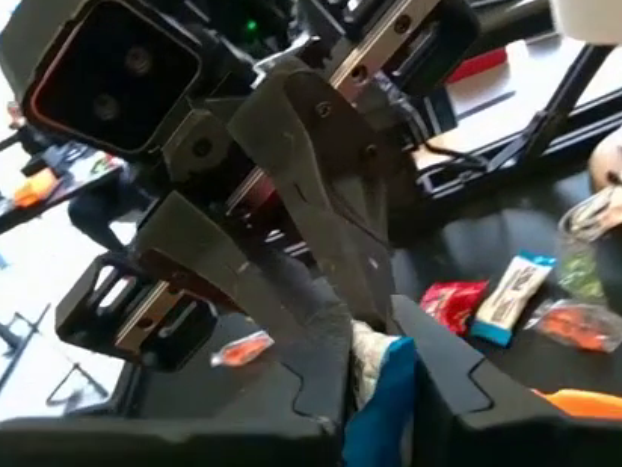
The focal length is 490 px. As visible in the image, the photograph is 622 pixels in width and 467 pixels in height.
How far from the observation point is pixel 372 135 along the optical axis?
14.3 centimetres

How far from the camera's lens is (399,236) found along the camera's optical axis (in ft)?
1.841

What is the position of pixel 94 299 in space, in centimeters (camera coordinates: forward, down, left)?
(17.1, 2.4, 7.7)

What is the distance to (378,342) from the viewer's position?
8.2cm

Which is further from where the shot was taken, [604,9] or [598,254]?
[598,254]

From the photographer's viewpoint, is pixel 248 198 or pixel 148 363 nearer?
pixel 248 198

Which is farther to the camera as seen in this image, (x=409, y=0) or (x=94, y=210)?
(x=94, y=210)

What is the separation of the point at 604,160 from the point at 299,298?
413mm

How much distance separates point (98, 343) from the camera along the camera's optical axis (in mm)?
172

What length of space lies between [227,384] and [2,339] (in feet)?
8.817

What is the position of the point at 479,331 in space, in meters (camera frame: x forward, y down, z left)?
(0.408, 0.082, -0.139)

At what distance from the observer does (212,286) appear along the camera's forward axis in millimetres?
168

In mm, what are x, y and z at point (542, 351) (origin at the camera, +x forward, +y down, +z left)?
(374, 90, -176)

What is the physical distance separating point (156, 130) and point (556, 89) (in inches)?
18.87

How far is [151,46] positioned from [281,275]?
76mm

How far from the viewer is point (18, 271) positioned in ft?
10.975

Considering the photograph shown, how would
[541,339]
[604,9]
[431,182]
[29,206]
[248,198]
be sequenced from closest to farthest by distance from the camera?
[248,198], [604,9], [541,339], [431,182], [29,206]

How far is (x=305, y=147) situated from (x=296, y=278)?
38 millimetres

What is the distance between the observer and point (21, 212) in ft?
5.931

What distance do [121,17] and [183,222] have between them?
0.197 feet

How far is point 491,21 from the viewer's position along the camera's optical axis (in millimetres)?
779

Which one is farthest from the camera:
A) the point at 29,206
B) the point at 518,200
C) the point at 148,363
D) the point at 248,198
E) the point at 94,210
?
the point at 94,210

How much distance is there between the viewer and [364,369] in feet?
0.262
